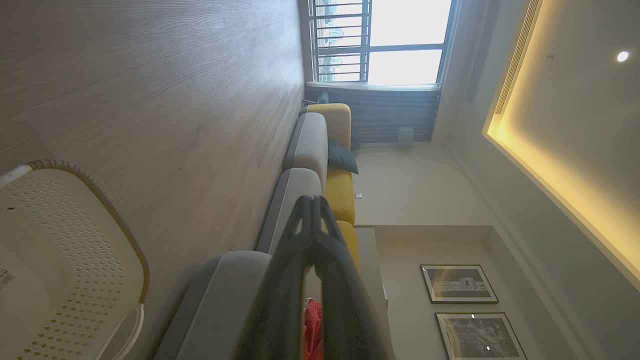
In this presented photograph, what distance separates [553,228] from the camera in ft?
7.030

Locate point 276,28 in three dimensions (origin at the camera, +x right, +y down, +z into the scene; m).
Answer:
(-0.338, -1.205, 2.021)

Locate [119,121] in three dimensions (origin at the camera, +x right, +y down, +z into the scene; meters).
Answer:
(-0.457, -0.117, 0.553)

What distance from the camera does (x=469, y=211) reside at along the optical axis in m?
2.744

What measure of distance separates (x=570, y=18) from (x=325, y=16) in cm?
280.1

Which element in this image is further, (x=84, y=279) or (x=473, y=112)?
(x=473, y=112)

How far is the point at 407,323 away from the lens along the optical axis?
6.806ft

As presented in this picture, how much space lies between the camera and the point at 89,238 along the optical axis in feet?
1.284

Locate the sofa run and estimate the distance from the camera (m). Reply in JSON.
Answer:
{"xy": [305, 149], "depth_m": 2.192}

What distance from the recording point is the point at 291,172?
1.927 m

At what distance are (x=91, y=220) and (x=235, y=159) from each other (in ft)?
2.729

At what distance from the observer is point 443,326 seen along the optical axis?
80.42 inches

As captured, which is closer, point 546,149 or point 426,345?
point 426,345

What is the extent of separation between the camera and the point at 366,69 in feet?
13.010

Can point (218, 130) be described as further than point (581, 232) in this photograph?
No

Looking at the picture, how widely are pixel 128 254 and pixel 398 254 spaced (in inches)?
104.39

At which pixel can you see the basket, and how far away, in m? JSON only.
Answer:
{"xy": [59, 260], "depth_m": 0.398}

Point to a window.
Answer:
[390, 40]

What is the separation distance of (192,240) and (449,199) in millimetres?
2913

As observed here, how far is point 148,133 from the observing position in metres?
0.645
